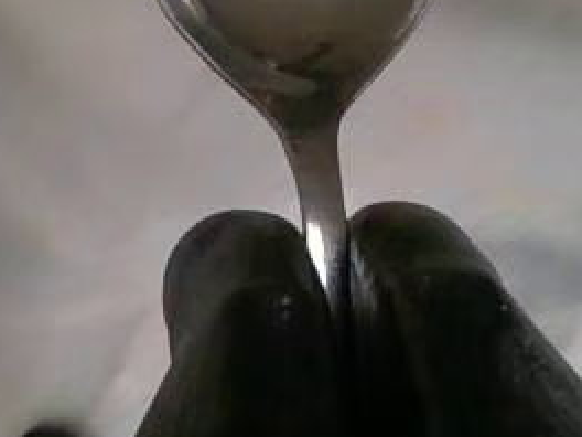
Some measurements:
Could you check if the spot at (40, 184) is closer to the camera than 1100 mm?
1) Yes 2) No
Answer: 1
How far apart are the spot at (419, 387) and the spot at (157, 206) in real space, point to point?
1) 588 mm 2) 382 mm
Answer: 1
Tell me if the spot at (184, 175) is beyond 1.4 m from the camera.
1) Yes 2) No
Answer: 2
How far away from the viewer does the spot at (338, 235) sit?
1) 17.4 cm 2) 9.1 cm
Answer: 2
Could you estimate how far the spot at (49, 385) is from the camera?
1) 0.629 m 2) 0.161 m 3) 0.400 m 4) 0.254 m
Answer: 1
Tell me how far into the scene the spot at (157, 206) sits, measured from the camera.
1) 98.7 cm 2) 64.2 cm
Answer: 2
